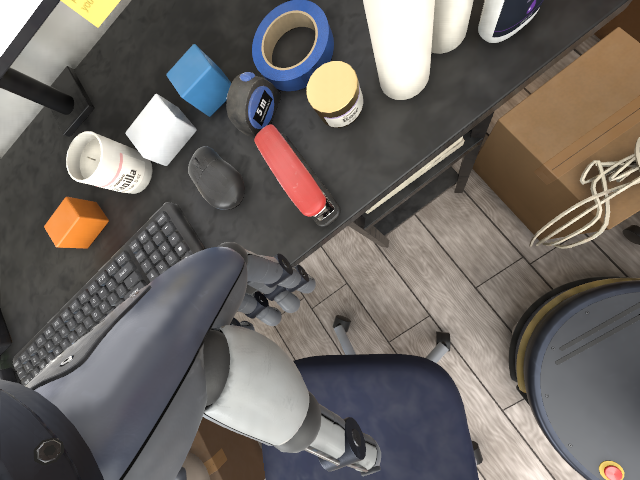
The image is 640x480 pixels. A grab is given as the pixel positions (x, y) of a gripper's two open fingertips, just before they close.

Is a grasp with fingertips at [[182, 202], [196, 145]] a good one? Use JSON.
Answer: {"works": false, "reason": "slips"}

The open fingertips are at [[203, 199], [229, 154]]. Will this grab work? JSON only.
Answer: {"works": true}

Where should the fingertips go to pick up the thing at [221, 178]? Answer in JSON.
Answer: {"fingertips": [[200, 199], [239, 156]]}

